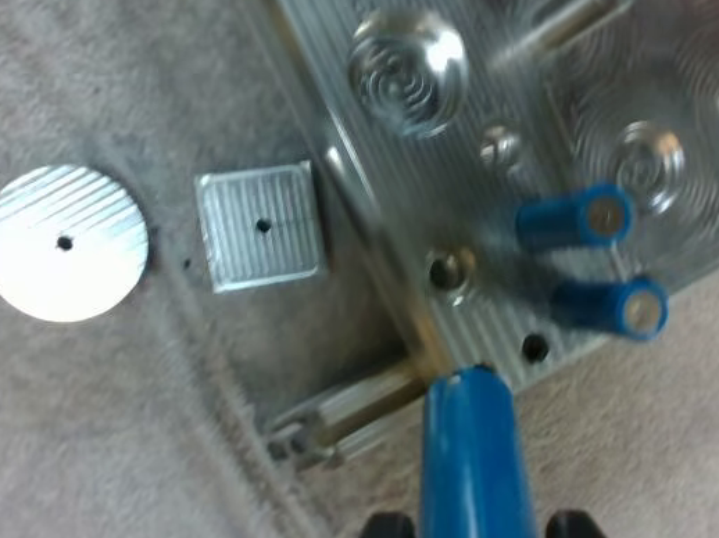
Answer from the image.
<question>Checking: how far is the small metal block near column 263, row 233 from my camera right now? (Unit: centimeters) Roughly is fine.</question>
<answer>Estimated at 29 cm.</answer>
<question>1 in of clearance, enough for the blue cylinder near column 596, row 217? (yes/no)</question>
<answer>Yes.</answer>
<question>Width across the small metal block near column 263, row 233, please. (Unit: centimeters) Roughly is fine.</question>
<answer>4 cm</answer>
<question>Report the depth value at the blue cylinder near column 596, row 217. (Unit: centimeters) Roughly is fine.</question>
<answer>Roughly 25 cm from the viewpoint.</answer>
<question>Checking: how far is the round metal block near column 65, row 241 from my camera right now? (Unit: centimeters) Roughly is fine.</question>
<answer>27 cm.</answer>
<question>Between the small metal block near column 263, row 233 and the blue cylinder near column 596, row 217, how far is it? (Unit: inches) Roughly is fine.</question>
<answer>approx 5 in</answer>
